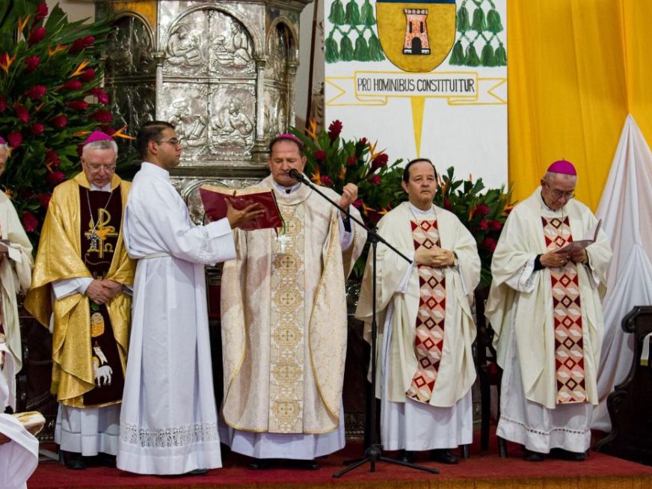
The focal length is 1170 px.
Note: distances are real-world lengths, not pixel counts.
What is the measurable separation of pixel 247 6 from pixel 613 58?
3.16 metres

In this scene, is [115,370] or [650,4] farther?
[650,4]

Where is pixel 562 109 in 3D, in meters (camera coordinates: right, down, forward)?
(1.99, -1.13, 9.79)

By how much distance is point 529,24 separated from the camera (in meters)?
9.84

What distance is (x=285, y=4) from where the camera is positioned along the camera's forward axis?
29.5 ft

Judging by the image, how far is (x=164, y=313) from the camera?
21.5 ft

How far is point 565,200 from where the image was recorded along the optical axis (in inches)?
295

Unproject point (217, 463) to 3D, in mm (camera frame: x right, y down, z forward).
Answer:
(-605, 1229, 6558)

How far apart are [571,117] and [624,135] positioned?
18.3 inches

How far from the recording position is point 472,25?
9417 millimetres

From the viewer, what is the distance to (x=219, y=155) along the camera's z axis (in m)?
8.75

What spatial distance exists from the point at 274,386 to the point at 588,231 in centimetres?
234

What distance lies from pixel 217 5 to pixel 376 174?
5.79 ft

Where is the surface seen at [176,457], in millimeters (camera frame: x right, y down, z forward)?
(-826, 1176, 6456)

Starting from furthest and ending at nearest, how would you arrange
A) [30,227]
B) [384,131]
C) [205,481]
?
1. [384,131]
2. [30,227]
3. [205,481]

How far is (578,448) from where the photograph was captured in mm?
7220

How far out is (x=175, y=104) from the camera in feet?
28.6

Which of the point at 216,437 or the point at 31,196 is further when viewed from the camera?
the point at 31,196

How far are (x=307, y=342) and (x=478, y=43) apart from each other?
3.58 meters

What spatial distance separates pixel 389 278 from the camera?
23.5 feet

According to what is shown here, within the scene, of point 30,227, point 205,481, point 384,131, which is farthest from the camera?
point 384,131

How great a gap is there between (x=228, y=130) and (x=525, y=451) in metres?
3.27
